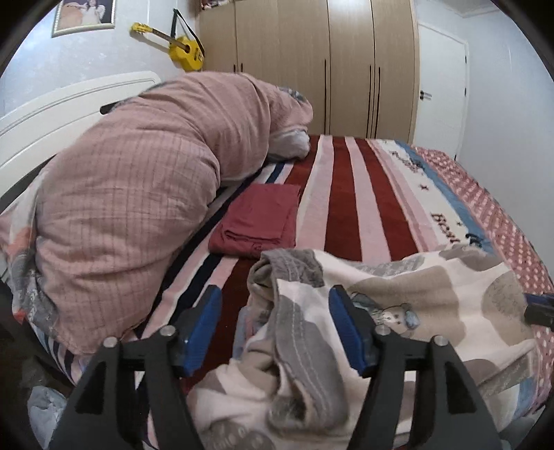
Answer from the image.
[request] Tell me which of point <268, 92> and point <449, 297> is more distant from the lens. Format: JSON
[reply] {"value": "point <268, 92>"}
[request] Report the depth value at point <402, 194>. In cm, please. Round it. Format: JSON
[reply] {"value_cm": 58}
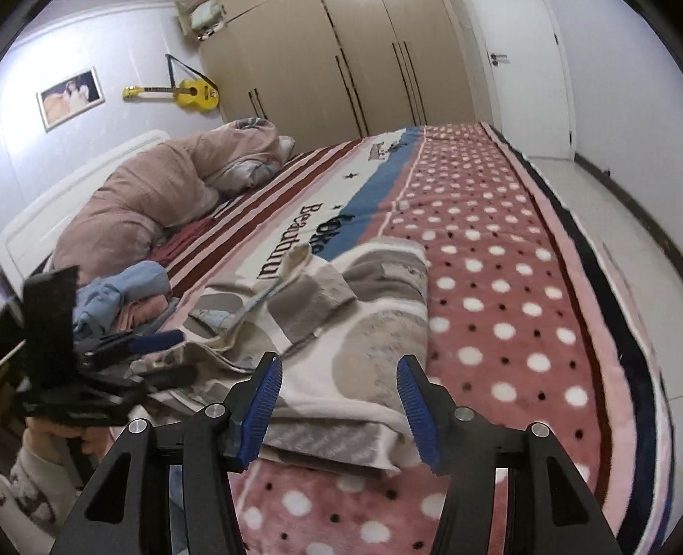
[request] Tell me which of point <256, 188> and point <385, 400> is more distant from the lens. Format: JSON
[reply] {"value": "point <256, 188>"}
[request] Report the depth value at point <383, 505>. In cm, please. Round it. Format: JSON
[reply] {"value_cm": 13}
